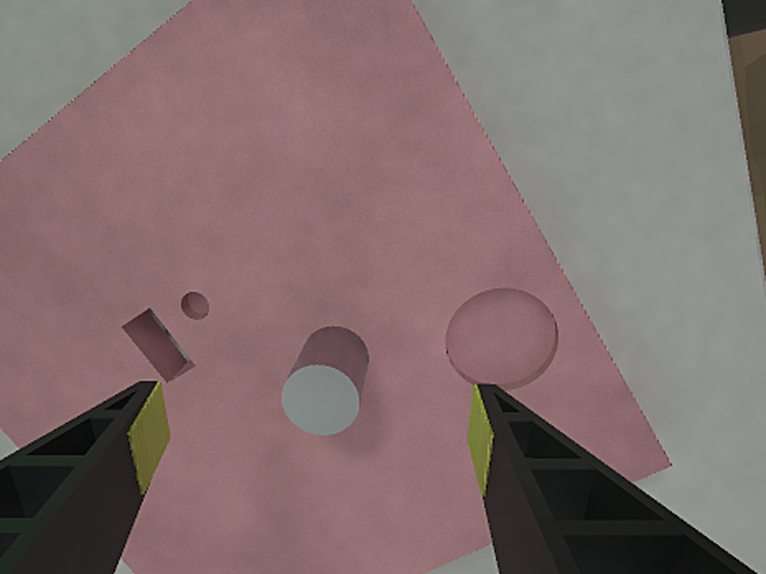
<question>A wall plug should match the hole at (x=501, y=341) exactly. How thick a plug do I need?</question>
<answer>Approx. 3.9 cm</answer>
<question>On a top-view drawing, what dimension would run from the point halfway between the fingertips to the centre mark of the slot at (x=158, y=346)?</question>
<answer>Approx. 7.1 cm</answer>
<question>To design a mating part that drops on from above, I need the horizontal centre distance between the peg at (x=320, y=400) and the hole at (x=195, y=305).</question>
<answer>Approx. 5.3 cm</answer>
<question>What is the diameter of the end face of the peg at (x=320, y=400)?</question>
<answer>Approx. 2.4 cm</answer>
